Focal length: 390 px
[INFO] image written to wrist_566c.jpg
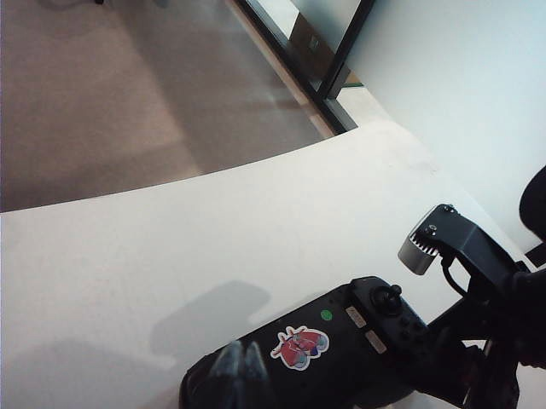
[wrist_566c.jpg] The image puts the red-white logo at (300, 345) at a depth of 313 mm.
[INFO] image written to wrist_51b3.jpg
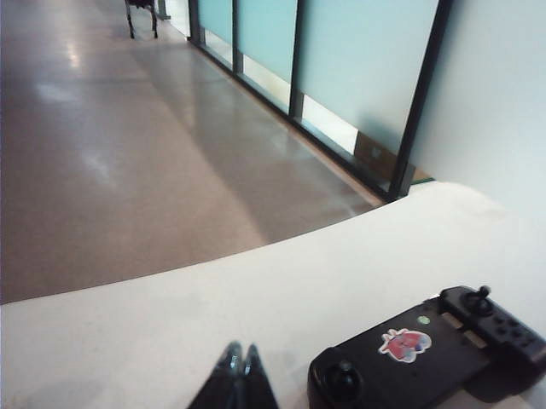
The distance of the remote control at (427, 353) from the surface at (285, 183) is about 1774 mm.
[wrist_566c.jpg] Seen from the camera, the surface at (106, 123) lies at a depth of 1403 mm.
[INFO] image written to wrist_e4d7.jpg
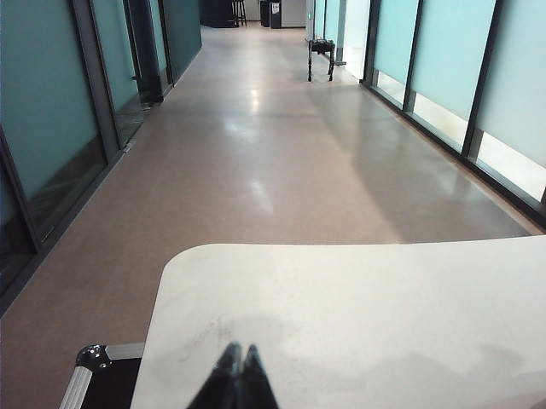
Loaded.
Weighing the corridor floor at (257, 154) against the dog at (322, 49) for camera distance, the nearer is the corridor floor.
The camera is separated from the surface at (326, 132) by 3131 mm.
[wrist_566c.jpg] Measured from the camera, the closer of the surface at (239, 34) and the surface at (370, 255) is the surface at (370, 255).
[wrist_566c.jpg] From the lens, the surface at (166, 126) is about 1486 mm away.
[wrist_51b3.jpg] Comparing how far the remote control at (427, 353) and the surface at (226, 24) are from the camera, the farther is the surface at (226, 24).
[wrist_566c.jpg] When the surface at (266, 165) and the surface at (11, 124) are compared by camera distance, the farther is the surface at (11, 124).
